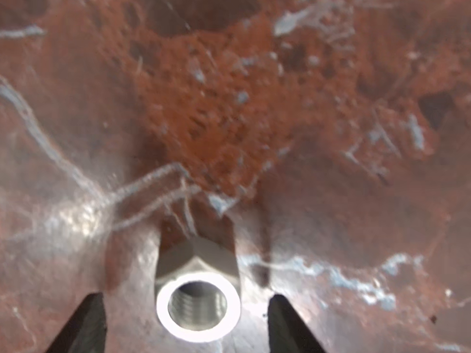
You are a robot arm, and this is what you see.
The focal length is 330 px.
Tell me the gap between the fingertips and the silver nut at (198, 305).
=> 6 millimeters.
